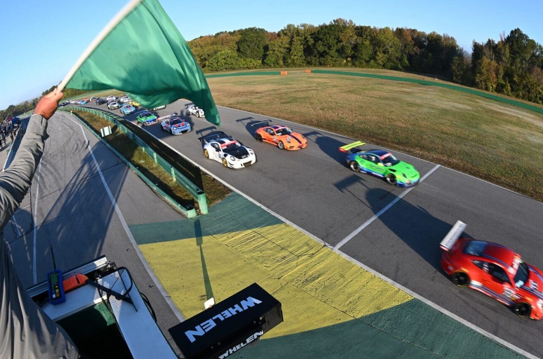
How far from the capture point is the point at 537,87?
158 ft

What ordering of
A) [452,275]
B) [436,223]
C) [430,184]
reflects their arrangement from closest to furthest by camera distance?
[452,275], [436,223], [430,184]

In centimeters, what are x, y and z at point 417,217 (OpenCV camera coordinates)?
(644, 166, 1513)

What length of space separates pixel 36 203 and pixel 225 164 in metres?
10.9

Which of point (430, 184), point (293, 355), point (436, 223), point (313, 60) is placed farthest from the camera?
point (313, 60)

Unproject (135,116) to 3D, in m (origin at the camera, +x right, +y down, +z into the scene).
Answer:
(-16.60, -7.77, 43.85)

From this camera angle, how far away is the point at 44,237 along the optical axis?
16.5m

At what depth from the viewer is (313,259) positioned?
1293cm

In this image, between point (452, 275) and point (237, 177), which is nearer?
point (452, 275)

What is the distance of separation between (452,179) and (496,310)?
959cm

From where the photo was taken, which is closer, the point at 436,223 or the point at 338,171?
the point at 436,223

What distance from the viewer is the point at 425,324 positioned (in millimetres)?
10015

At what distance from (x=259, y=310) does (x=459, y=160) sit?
20.7 metres

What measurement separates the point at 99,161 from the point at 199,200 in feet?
46.4

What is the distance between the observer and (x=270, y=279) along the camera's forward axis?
39.6 ft

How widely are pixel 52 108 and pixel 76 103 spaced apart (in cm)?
8043

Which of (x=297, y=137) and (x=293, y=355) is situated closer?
(x=293, y=355)

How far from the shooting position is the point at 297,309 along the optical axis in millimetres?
10749

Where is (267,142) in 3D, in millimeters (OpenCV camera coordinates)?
(-263, -2628, 25272)

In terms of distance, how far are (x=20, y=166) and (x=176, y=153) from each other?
23016 millimetres

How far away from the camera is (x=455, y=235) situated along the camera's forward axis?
12.1 metres

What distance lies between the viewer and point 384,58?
240ft

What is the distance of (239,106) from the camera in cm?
4060
